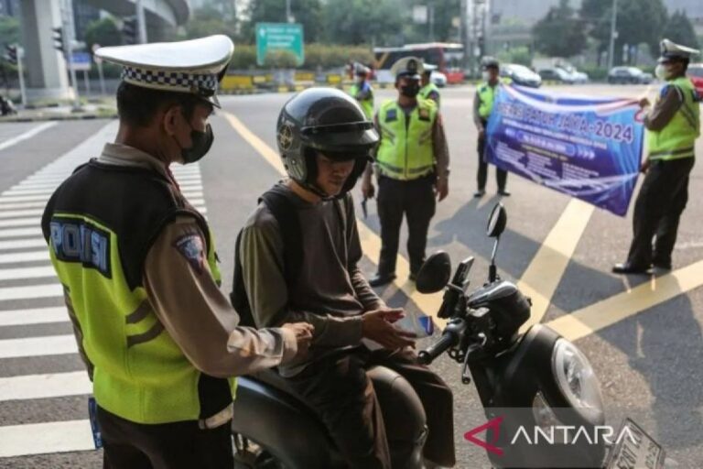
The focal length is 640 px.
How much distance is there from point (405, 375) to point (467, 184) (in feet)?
25.7

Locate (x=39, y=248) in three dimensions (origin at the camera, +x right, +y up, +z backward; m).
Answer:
(-3.48, -0.16, -7.16)

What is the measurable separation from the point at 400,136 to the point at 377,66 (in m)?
48.1

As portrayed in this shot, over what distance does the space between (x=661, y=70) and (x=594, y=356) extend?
8.75ft

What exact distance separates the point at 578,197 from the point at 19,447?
217 inches

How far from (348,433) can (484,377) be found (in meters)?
0.45

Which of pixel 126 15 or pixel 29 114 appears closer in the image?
pixel 29 114

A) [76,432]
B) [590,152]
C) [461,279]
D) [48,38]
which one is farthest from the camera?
[48,38]

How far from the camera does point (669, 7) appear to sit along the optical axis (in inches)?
443

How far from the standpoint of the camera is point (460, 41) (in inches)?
3073

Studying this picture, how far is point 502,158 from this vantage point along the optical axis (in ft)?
26.8

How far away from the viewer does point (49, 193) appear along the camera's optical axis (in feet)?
32.8

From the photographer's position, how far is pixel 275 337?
1.69m

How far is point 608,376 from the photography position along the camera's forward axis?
12.2 feet

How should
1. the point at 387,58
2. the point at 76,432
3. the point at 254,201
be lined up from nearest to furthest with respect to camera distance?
1. the point at 76,432
2. the point at 254,201
3. the point at 387,58

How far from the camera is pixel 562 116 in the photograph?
275 inches

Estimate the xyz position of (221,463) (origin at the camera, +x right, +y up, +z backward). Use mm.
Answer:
(-354, -623, -1752)

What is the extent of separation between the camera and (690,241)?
6410 mm

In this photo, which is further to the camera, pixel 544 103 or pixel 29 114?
pixel 29 114

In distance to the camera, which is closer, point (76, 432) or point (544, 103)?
point (76, 432)

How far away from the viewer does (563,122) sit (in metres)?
6.95

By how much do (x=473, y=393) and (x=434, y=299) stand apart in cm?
146

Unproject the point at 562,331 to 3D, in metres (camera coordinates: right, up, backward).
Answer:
(1.43, -0.66, -4.36)
